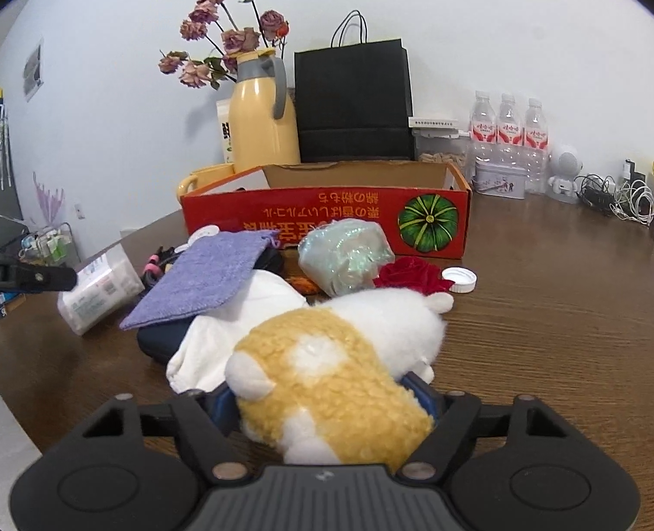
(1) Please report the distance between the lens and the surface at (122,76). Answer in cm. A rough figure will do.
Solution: Roughly 91 cm.
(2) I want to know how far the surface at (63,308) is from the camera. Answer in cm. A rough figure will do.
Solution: 21 cm or so.
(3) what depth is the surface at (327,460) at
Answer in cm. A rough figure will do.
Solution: 7 cm, roughly.
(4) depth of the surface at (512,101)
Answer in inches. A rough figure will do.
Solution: It's 22 in away.
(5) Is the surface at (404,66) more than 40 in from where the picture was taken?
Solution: no
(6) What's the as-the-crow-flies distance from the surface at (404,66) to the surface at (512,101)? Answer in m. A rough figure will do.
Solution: 0.26 m or so.
